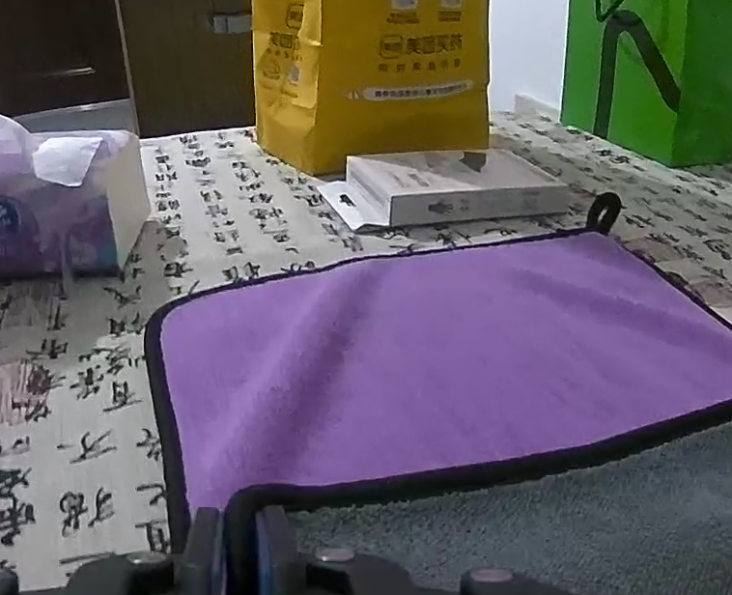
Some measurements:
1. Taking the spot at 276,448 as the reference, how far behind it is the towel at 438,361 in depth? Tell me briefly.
2.2 inches farther.
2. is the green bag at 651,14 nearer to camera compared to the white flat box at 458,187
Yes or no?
No.
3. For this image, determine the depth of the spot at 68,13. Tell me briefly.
About 158.4 inches.
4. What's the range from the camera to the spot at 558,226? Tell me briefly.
Around 18.5 inches.
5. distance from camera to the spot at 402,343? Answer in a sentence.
It's roughly 12.7 inches from the lens.
